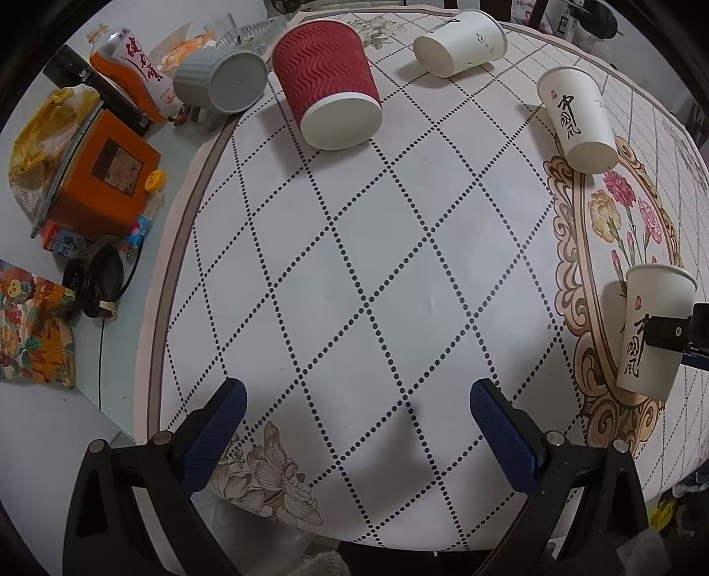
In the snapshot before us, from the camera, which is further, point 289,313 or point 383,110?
point 383,110

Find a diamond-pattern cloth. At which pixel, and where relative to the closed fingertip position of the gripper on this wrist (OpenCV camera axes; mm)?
[354, 265], offset (-1, -57, 45)

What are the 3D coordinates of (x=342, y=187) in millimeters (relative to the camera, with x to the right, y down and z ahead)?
(-10, -82, 188)

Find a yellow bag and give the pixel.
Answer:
(40, 132)

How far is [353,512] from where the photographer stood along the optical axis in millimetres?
145

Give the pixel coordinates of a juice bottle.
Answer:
[132,66]

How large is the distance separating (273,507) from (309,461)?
5.7 centimetres

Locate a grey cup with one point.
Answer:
[221, 79]

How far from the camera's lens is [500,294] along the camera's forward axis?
15.8cm

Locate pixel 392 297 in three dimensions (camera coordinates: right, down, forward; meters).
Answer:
(0.023, -0.001, 0.169)

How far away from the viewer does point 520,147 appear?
17.3 centimetres

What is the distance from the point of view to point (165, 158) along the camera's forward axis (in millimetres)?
244

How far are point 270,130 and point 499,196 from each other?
0.208m

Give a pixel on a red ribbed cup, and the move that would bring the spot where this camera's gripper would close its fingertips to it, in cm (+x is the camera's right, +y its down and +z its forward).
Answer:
[328,84], offset (-1.9, -17.9, 0.8)

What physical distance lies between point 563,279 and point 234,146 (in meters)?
0.307

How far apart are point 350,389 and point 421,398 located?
44mm

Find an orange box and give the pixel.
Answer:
(106, 177)

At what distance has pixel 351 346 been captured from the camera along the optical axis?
16.7cm

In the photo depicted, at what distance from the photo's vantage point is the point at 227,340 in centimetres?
18.1

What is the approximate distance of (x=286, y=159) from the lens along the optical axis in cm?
20.2

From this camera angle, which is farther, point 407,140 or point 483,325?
point 407,140

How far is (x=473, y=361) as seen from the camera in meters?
0.154

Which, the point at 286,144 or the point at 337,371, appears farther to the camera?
the point at 286,144
